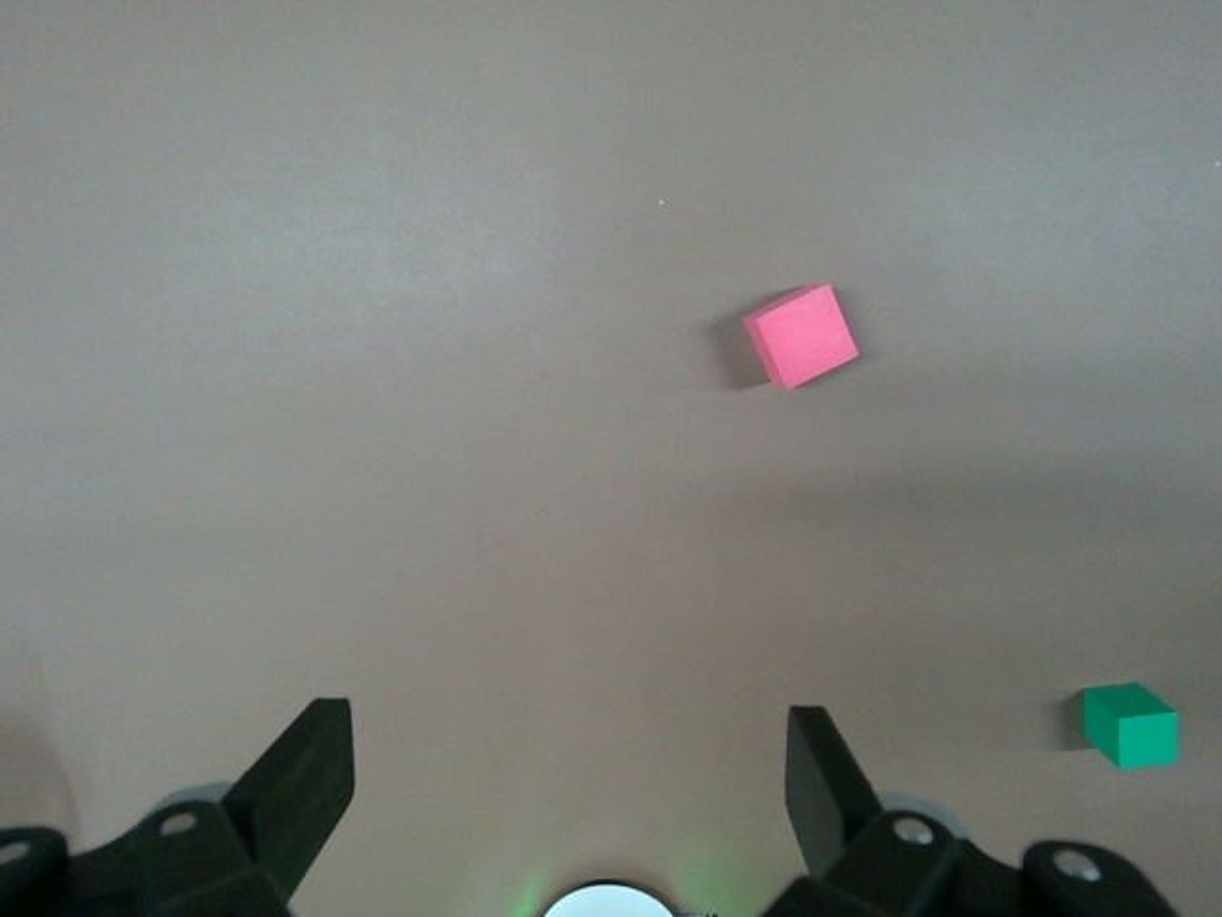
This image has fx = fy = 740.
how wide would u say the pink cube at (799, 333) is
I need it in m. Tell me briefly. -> Around 0.065 metres across.
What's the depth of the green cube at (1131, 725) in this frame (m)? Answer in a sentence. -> The depth is 0.625 metres.
